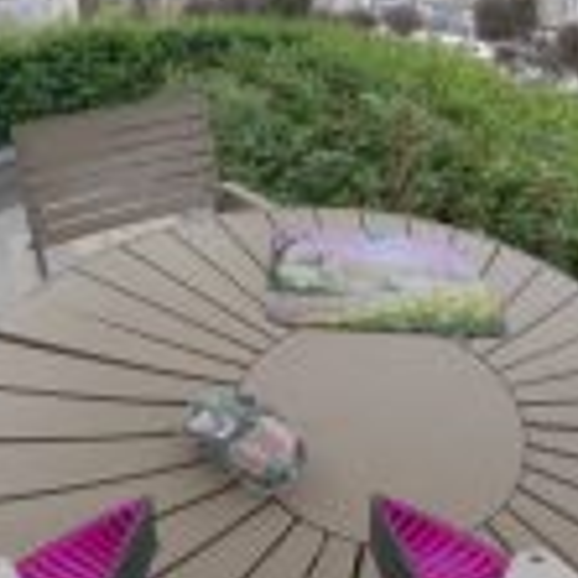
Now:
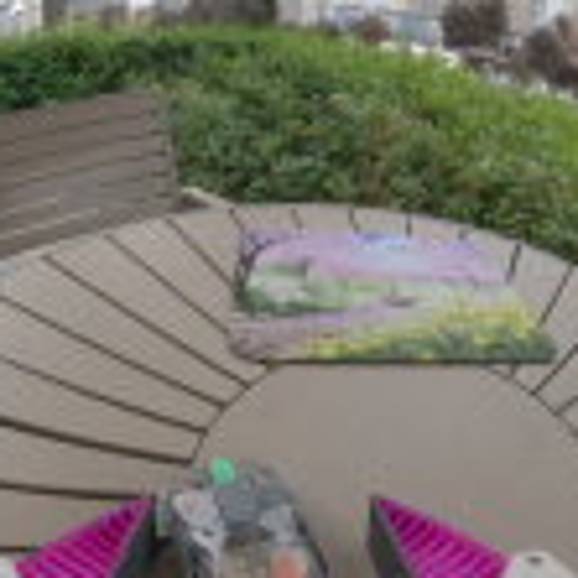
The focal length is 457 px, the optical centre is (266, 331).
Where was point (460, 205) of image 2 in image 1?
[477, 202]
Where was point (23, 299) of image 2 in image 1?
[110, 278]
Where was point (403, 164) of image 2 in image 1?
[425, 161]
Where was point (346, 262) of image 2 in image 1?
[353, 258]
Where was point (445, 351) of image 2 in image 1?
[416, 324]
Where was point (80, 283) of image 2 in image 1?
[153, 268]
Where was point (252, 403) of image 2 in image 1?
[279, 352]
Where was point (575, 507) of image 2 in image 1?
[498, 434]
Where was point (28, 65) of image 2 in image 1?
[68, 54]
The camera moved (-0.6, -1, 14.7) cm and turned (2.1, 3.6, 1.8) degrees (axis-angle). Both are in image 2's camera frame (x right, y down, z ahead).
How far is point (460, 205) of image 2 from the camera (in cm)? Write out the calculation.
In image 1: (477, 202)
Lens distortion: too large to triangulate
Depth ≈ 163.8 cm
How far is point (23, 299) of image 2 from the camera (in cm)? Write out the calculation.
In image 1: (110, 278)
Lens distortion: too large to triangulate
Depth ≈ 36.6 cm
